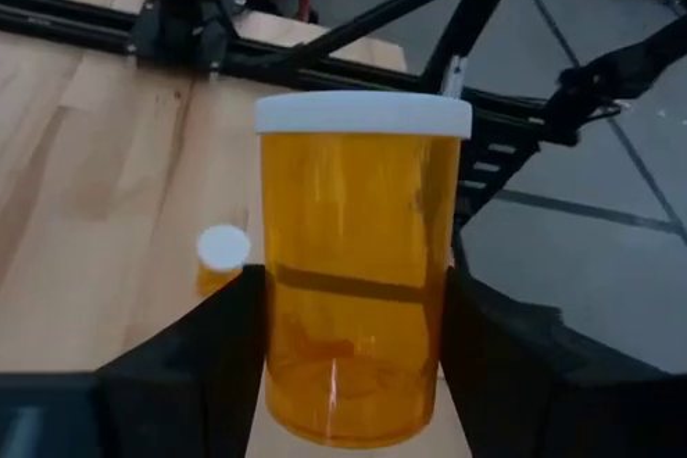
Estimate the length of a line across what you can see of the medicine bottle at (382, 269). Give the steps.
Real size ≈ 3.9 cm
Opposite edges: (265, 269), (446, 269)
Apparent size = 446 - 265 = 181 px
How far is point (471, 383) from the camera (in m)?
0.083
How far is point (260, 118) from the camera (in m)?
0.091
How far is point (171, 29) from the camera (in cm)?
58.1
